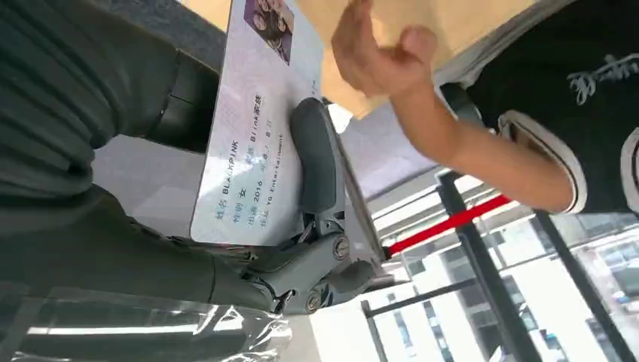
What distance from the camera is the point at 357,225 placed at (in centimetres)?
143.6

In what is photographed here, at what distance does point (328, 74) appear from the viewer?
516mm

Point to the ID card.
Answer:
(252, 128)

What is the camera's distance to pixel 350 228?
4.481 ft
